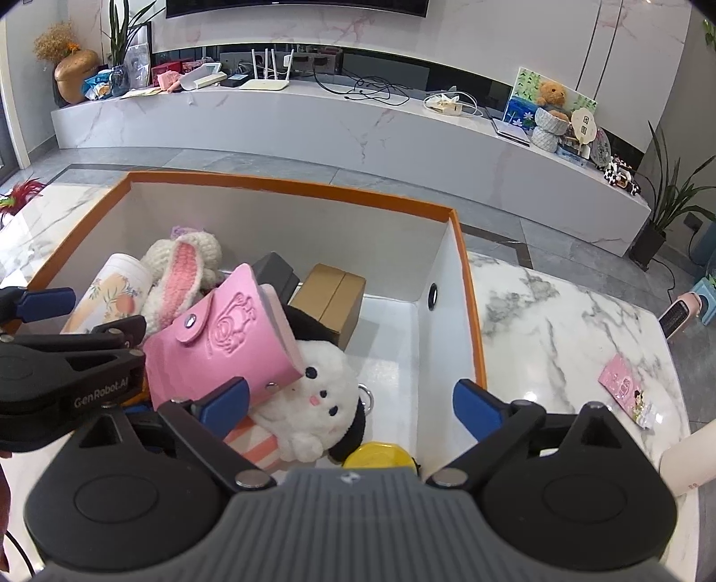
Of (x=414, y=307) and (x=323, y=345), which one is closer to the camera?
(x=323, y=345)

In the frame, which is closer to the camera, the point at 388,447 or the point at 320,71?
the point at 388,447

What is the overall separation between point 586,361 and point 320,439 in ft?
0.994

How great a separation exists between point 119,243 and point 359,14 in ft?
4.400

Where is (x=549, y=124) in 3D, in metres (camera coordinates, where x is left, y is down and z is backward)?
(-0.763, -0.689, -1.001)

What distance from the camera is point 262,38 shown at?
1.106 meters

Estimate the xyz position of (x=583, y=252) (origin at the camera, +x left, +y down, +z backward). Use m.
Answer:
(-0.982, -0.212, -1.172)

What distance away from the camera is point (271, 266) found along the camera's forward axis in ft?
0.785

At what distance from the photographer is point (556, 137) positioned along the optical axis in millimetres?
1038

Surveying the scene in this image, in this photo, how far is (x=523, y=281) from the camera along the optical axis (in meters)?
0.375

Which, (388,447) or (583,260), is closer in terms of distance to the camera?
(388,447)

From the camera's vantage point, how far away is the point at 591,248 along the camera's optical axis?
120.6cm

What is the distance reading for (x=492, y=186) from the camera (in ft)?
3.908

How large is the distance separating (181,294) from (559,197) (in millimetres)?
1395

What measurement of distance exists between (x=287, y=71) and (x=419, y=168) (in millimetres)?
705

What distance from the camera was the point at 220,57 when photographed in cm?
118.7

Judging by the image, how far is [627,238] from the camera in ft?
3.719

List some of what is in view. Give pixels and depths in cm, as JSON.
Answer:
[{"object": "white plush", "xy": [317, 398], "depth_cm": 18.3}, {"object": "brown box", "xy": [334, 297], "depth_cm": 24.3}, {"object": "pink wallet", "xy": [223, 344], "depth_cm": 16.6}]
